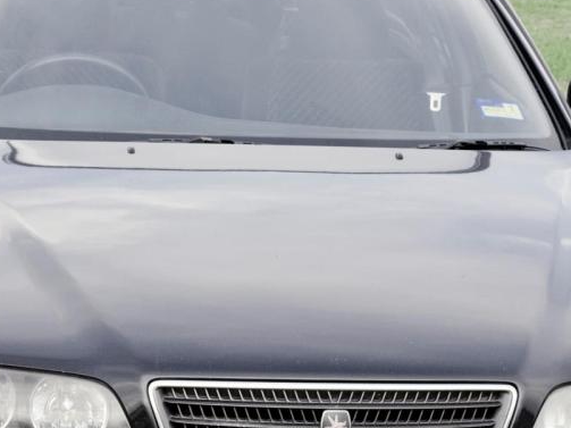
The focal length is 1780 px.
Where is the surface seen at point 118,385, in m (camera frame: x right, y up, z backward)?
(-0.30, -0.31, -3.20)

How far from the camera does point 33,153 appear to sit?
419cm

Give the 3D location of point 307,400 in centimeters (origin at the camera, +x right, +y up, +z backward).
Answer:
(4, -34, -320)

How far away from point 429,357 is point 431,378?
0.18ft

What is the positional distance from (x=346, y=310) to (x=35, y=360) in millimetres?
607

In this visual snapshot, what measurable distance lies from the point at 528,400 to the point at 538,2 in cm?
1263

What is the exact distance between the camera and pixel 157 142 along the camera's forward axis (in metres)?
4.31

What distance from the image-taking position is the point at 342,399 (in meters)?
3.21

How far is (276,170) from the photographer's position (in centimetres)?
415

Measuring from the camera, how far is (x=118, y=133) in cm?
435

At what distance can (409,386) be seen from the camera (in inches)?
127

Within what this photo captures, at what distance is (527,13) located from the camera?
586 inches

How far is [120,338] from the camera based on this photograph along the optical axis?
3.27 m

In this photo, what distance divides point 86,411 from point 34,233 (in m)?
0.59

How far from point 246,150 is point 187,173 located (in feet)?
0.82

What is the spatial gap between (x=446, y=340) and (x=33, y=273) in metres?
0.82

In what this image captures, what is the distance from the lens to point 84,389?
321cm

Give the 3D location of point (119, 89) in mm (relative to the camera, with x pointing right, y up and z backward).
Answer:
(-418, 315, -4496)
